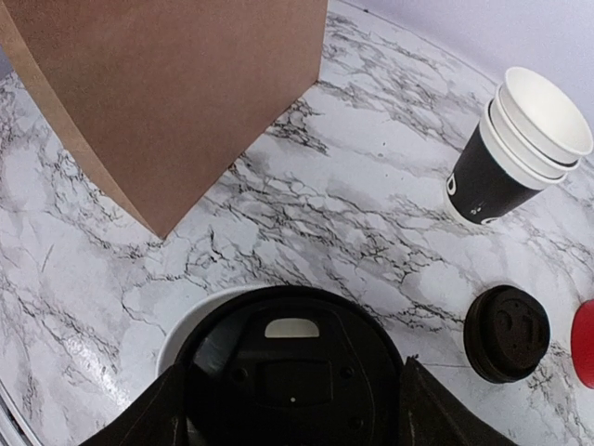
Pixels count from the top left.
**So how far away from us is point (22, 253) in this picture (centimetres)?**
24.2 cm

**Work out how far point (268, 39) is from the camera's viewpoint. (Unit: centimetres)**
24.0 cm

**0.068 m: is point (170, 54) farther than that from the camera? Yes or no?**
yes

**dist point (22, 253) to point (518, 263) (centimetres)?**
50.4 cm

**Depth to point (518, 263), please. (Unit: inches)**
10.6 in

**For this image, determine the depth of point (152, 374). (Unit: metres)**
0.210 m

